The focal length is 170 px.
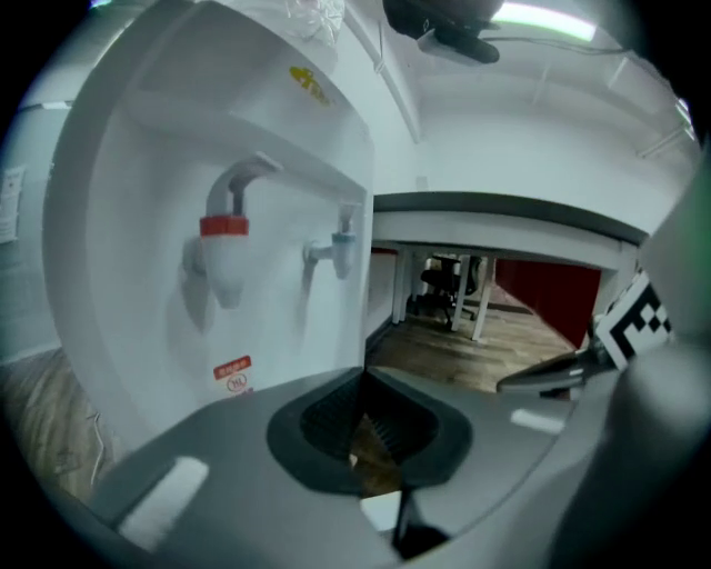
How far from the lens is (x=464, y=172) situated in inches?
59.34

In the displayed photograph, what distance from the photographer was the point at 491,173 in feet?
4.524

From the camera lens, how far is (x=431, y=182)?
5.546 ft

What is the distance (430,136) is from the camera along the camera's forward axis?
153.6 centimetres

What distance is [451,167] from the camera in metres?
1.549

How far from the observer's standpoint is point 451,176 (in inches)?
62.21

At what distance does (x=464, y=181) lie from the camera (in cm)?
153.6

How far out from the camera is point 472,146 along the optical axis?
54.17 inches

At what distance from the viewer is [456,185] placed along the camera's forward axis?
158.7 centimetres
